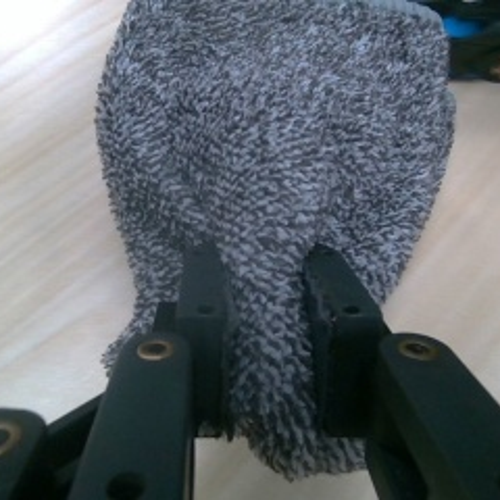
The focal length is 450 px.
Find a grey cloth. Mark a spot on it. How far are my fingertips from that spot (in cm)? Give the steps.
Where the fingertips would meet: pixel (253, 280), depth ≈ 11.4 cm
Grey cloth: pixel (278, 101), depth ≈ 11.9 cm
Forward = object depth - fingertip depth = 11.9 - 11.4 = 0.5 cm
Right of the fingertips ≈ 0.7 cm
Down from the fingertips ≈ -4.7 cm
Distance = sqrt(forward^2 + right^2 + down^2) = sqrt(0.5^2 + 0.7^2 + (-4.7)^2) = 4.8 cm
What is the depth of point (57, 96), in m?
0.19
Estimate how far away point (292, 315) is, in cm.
9.0
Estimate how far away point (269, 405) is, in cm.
8.3
